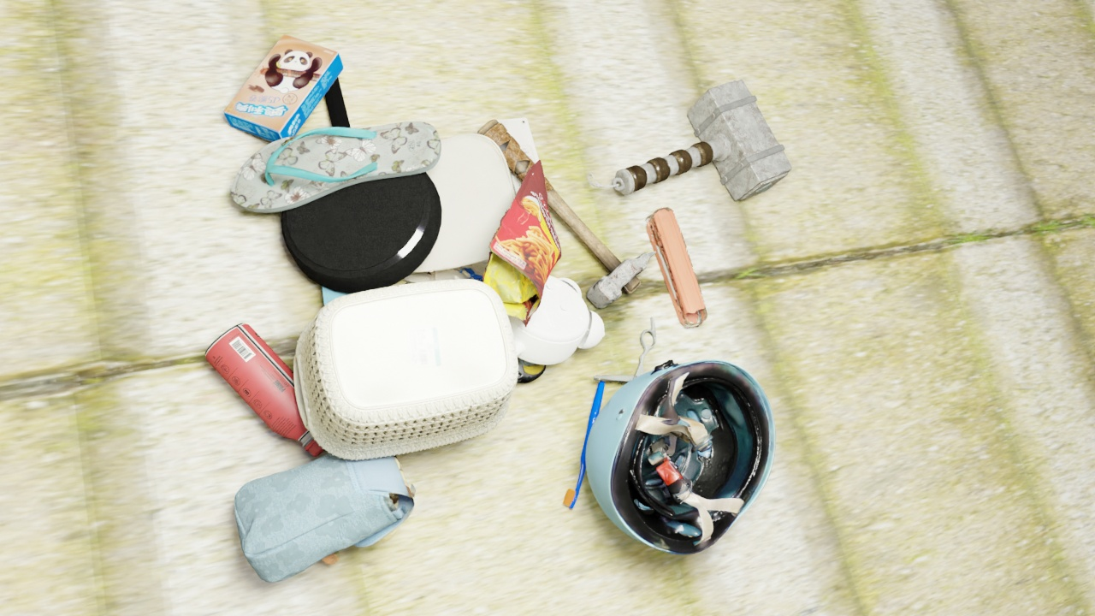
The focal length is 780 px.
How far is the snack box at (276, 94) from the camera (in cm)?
104.5
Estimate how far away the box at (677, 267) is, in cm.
117.1
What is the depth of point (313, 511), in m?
0.826
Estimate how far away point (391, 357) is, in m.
0.797
